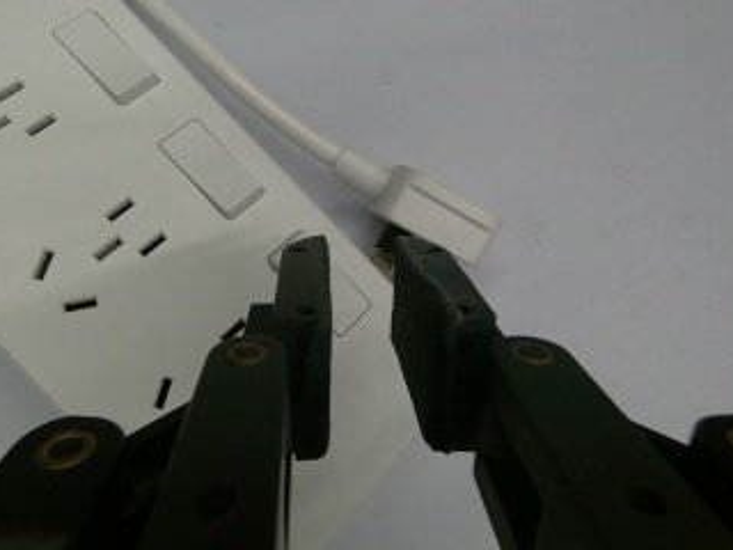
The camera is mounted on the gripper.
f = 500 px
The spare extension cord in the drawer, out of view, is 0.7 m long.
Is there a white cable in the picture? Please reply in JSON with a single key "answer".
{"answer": "yes"}
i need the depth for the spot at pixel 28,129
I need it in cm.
12.6
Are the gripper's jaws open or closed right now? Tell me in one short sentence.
The gripper is open, with a gap between its jaws.
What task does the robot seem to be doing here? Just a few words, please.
Reaching for a white plug or connector
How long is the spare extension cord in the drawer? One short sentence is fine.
The spare extension cord is 0.7 m long.
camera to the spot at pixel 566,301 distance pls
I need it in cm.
19.5
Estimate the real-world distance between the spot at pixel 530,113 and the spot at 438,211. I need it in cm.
9.4
